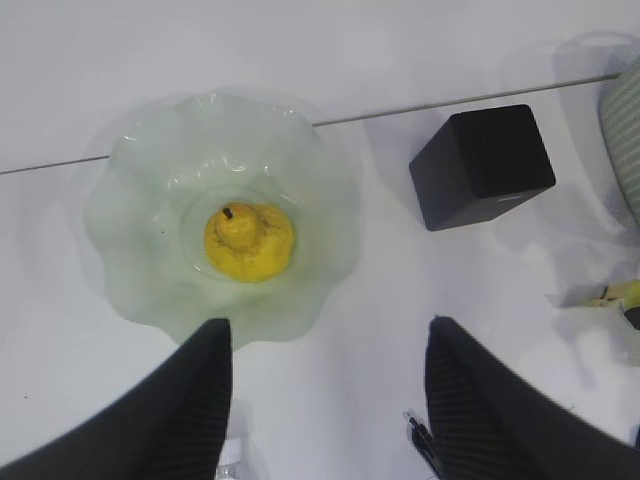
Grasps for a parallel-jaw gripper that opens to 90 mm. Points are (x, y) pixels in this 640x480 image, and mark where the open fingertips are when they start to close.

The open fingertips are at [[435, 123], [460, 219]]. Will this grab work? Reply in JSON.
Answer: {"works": true}

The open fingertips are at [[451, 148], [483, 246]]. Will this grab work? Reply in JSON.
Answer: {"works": false, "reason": "finger_hits_object"}

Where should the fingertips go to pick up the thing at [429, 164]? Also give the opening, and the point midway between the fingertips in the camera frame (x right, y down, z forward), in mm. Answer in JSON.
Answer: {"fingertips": [[439, 124], [479, 218]], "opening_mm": 89, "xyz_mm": [118, -46, 420]}

